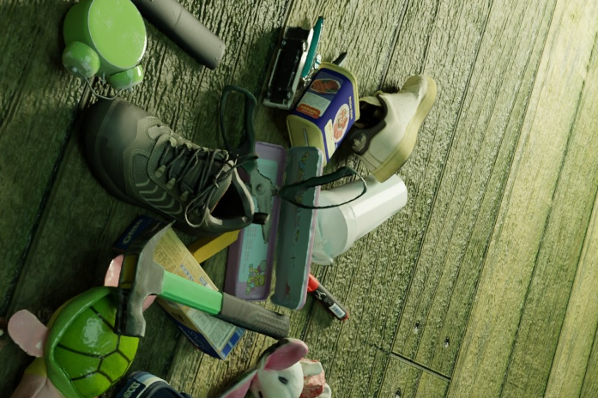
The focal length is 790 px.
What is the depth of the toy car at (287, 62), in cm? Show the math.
Edges: (300, 27), (275, 108)
Physical size across the view ≈ 11.2 cm
Size in pixels = sqrt((300 - 275)^2 + (108 - 27)^2) = 85 px
Distance = focal length * physical size / size in pixels = 790 * 11.2 / 85 = 104.1 cm
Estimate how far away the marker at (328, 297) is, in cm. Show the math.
Edges: (308, 277), (347, 319)
Physical size across the view ≈ 8.5 cm
Size in pixels = sqrt((347 - 308)^2 + (319 - 277)^2) = 57 px
Distance = focal length * physical size / size in pixels = 790 * 8.5 / 57 = 117.8 cm
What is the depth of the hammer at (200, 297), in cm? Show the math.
Edges: (116, 316), (289, 321)
Physical size across the view ≈ 19.9 cm
Size in pixels = sqrt((289 - 116)^2 + (321 - 316)^2) = 173 px
Distance = focal length * physical size / size in pixels = 790 * 19.9 / 173 = 90.9 cm
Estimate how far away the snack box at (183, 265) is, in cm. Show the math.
Edges: (131, 222), (233, 349)
Physical size across the view ≈ 19.4 cm
Size in pixels = sqrt((233 - 131)^2 + (349 - 222)^2) = 163 px
Distance = focal length * physical size / size in pixels = 790 * 19.4 / 163 = 94.0 cm
